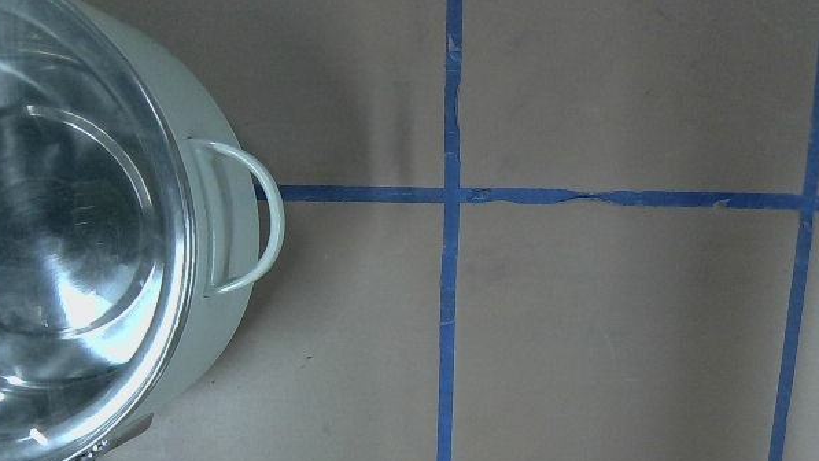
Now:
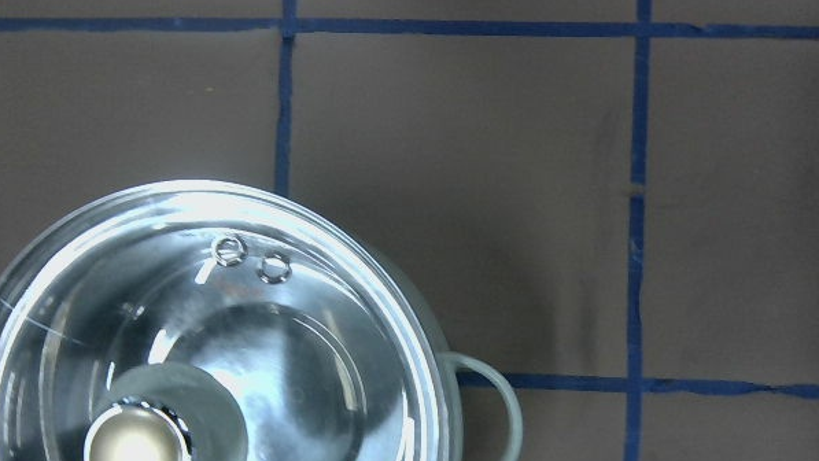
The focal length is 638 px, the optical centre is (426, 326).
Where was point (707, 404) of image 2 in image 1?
[525, 213]
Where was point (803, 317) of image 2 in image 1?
[624, 120]
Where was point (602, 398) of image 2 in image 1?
[419, 209]
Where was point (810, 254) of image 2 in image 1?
[634, 51]
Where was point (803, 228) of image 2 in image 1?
[628, 21]
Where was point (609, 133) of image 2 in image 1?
out of view
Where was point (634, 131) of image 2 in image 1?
out of view
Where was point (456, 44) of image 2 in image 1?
out of view
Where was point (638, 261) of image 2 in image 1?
[455, 59]
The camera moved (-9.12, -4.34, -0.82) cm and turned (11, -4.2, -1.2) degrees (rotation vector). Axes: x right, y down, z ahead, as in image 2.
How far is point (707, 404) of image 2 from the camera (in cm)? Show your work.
Same point in image 1: (525, 213)
Lens distortion: small
With the camera's turn undone = (525, 213) rotated by (-11, 4.2, 1.2) degrees = (573, 339)
Disparity in x = 573 - 707 = -134 px
Pixels from centre = 573 - 426 = 147 px
Depth = (focal length · move right - pixels from centre · move ahead) / disparity = (638 · (-9.12) - 147 · (-0.82)) / (-134) = (-5818.56 - (-120.54)) / (-134) = -5698.02 / (-134) = 42.5 cm
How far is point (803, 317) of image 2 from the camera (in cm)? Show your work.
Same point in image 1: (624, 120)
Lens distortion: small
With the camera's turn undone = (624, 120) rotated by (-11, 4.2, 1.2) degrees = (670, 250)
Disparity in x = 670 - 803 = -133 px
Pixels from centre = 670 - 426 = 244 px
Depth = (focal length · move right - pixels from centre · move ahead) / disparity = (638 · (-9.12) - 244 · (-0.82)) / (-133) = (-5818.56 - (-200.08)) / (-133) = -5618.48 / (-133) = 42.2 cm
